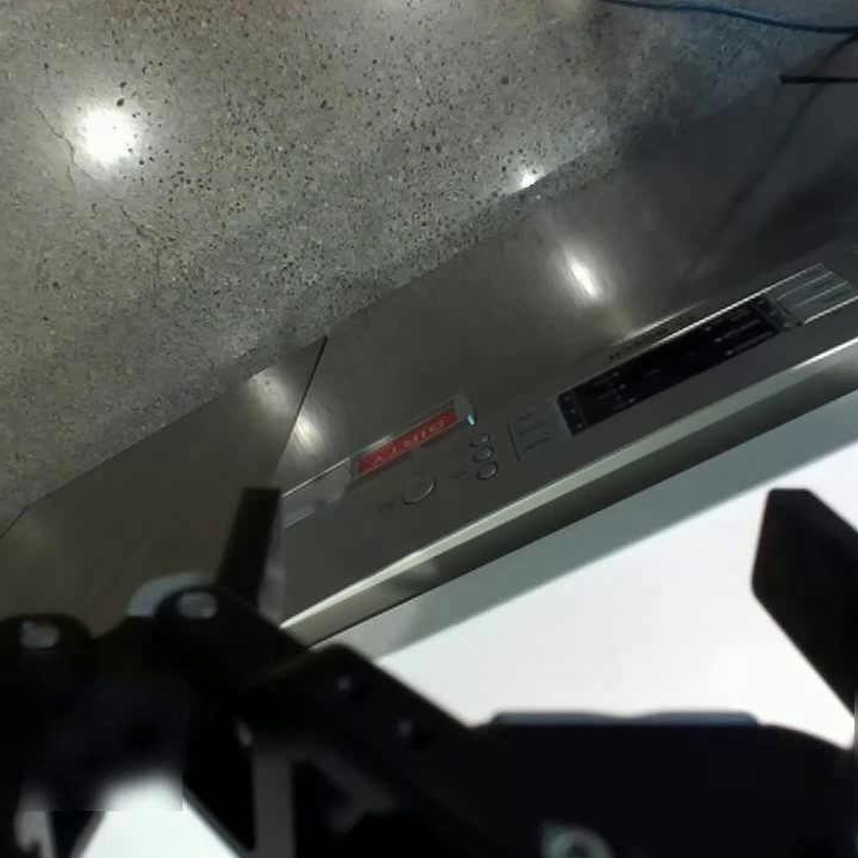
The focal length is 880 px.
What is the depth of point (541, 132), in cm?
112.2
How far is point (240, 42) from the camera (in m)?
1.114
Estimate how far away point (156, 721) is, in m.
0.115
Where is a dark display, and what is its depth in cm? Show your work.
Position in the image: (742, 328)
Edges: (564, 416), (774, 312)
Apparent size = √((774 - 564)² + (416 - 312)²) = 234 px
Physical size ≈ 11.5 cm
Distance from the camera = focal length × physical size / apparent size = 880 × 11.5 / 234 = 43.2 cm
